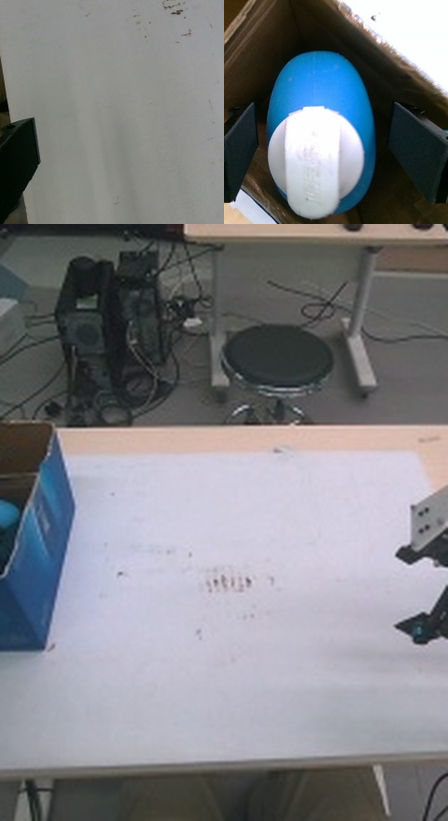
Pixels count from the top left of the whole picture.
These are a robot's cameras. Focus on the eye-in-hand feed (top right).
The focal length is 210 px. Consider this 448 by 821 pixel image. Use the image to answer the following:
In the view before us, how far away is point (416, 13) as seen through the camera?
0.27m

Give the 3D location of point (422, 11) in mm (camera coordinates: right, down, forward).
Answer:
(105, -124, 272)

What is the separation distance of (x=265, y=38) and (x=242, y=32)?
28mm

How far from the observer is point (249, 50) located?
0.14 metres

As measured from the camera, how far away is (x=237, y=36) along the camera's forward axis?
116 millimetres

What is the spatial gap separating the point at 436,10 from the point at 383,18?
6.5cm

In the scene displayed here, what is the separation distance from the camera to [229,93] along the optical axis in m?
0.16

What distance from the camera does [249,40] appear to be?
129mm

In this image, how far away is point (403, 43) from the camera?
0.884 feet

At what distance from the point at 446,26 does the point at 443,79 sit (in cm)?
6.6

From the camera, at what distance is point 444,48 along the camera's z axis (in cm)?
27.2

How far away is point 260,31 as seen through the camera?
0.13 metres

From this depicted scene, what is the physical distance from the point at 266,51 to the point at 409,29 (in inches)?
7.49

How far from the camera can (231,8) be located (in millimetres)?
213

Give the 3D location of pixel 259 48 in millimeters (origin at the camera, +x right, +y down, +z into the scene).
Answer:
(-57, -48, 148)

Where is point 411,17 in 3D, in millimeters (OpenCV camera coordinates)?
(92, -117, 271)

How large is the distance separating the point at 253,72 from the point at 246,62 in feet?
0.07
